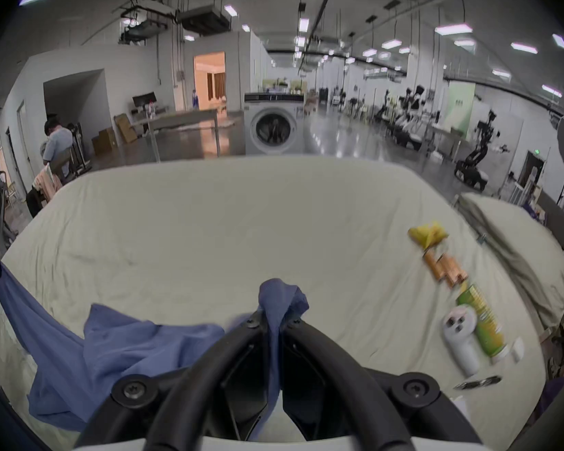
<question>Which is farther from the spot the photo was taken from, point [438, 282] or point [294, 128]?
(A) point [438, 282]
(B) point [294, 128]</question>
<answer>B</answer>
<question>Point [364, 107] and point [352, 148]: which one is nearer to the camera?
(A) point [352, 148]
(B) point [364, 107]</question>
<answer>A</answer>
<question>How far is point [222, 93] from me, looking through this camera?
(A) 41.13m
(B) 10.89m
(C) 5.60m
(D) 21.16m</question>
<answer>C</answer>
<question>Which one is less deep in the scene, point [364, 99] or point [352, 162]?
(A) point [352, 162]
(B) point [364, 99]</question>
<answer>A</answer>
